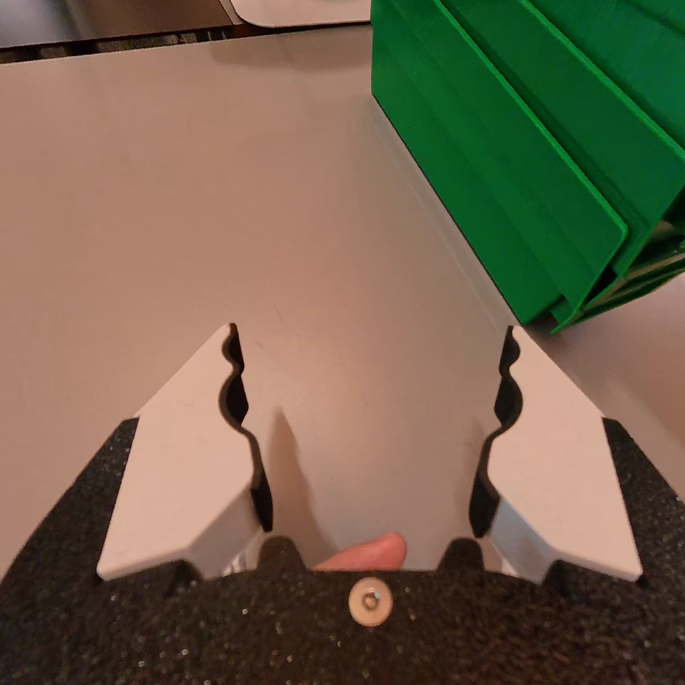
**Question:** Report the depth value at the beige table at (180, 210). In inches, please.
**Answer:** About 10.6 inches from the camera.

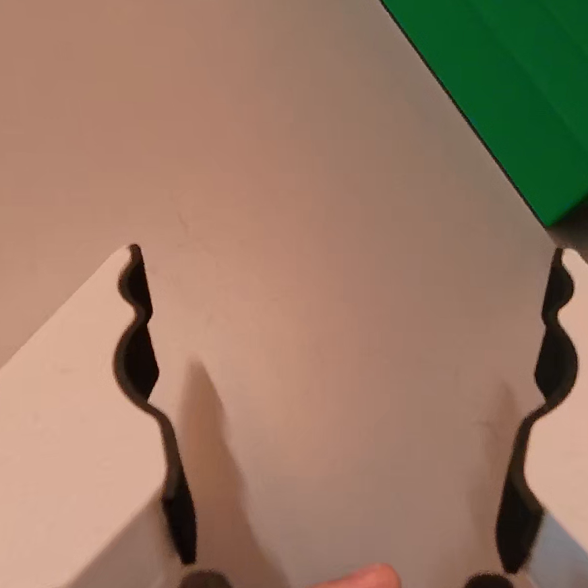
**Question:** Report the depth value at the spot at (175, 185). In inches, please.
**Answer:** About 9.2 inches from the camera.

